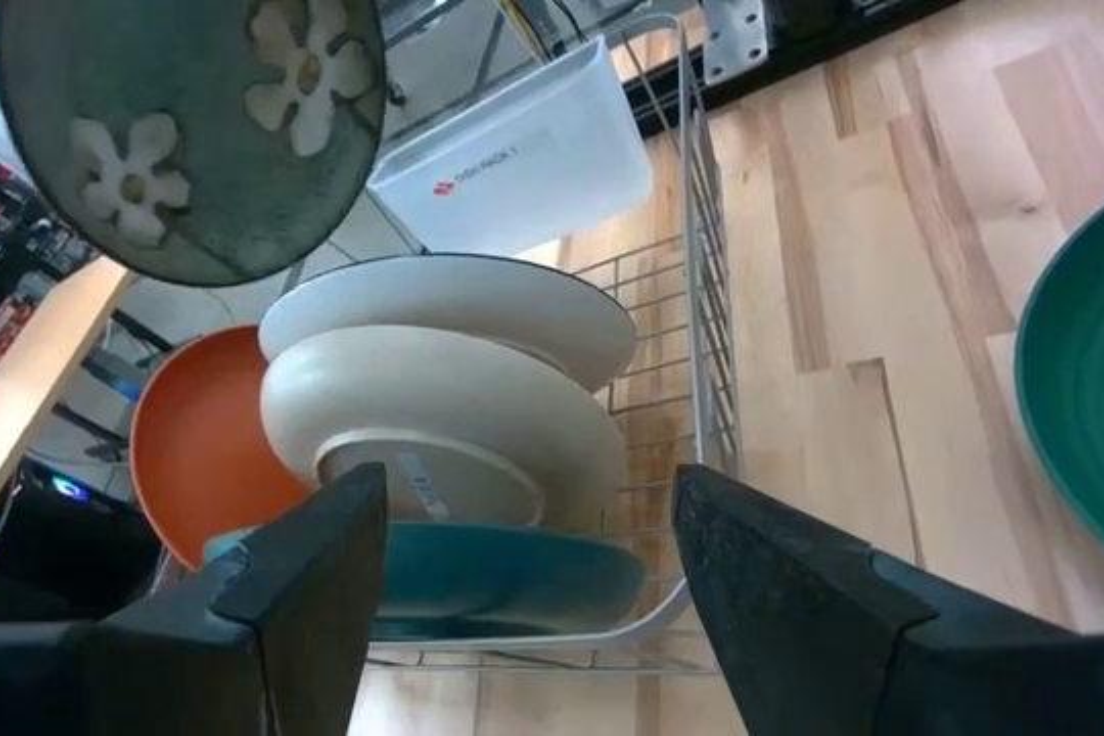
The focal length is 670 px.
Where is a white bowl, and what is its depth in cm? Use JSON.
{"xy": [422, 399], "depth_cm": 28.3}
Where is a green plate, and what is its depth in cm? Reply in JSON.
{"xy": [1068, 340], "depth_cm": 29.8}
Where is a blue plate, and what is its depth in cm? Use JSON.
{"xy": [481, 581], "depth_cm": 22.6}
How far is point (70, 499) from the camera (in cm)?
218.6
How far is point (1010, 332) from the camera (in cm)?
31.6
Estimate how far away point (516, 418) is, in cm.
28.6
